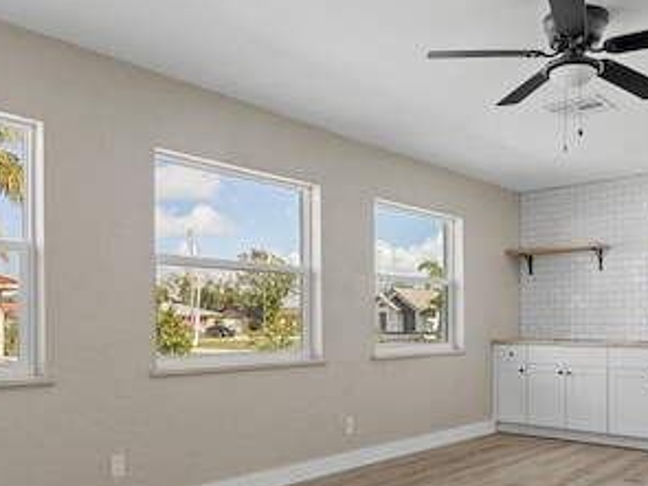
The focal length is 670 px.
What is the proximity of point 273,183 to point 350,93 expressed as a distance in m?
0.87

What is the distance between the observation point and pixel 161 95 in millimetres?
4039

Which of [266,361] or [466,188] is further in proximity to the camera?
[466,188]

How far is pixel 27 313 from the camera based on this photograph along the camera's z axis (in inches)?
133

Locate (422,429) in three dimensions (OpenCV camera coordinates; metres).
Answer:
(0.85, 1.60, 5.56)

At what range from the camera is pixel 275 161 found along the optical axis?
465cm

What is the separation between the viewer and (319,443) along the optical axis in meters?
4.66

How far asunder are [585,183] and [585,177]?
0.29 meters

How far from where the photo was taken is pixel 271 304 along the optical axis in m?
4.64

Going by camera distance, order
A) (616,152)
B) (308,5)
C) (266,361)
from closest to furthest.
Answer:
(308,5), (266,361), (616,152)

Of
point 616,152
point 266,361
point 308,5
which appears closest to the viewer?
point 308,5

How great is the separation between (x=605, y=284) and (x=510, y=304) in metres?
0.96

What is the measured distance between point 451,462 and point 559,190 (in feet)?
10.7

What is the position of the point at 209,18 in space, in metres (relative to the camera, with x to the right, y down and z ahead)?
(-0.53, -1.03, 3.32)

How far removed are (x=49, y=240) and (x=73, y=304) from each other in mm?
337

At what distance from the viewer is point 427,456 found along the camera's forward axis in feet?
17.3

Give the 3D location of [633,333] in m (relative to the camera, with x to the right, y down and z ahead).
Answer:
(2.97, 0.87, 6.21)

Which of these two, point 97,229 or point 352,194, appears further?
point 352,194

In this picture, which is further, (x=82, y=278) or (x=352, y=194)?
(x=352, y=194)

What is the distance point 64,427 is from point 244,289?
1.51m

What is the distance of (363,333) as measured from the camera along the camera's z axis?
5.13 m

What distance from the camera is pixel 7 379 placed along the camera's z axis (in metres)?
3.22

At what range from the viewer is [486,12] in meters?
3.16
